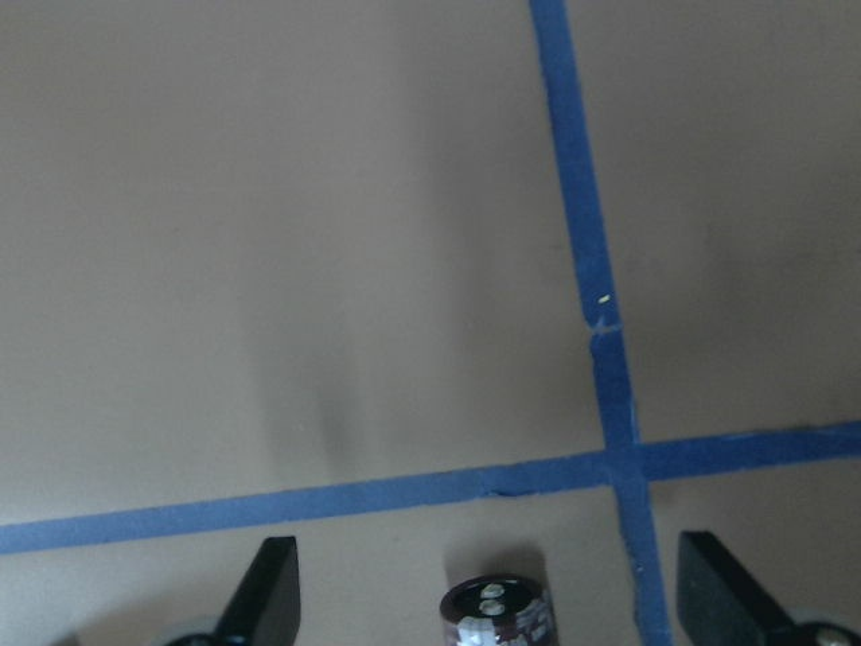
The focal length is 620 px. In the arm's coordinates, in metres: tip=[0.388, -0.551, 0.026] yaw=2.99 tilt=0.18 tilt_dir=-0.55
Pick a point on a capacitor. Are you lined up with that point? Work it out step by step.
Capacitor: pixel (494, 608)
Going straight down, the gripper lands at: (490, 514)
Offset right in the image: about 0.003 m
Offset up in the image: about -0.018 m
Image right, in the arm's axes = (cos(yaw), sin(yaw)) = (cos(2.99), sin(2.99)) = (-0.989, 0.151)
Image up, in the arm's axes = (-sin(yaw), cos(yaw)) = (-0.151, -0.989)
Move = offset right * image right + offset up * image up = 0.003 * (-0.989, 0.151) + (-0.018) * (-0.151, -0.989) = (0.000, 0.018) m
Goal = tip + move = (0.388, -0.551) + (0.000, 0.018) = (0.388, -0.533) m
Length of the move = sqrt(0.000^2 + 0.018^2) = 0.018 m
Lined up (within 0.02 m)? 0.018 < 0.02, so yes
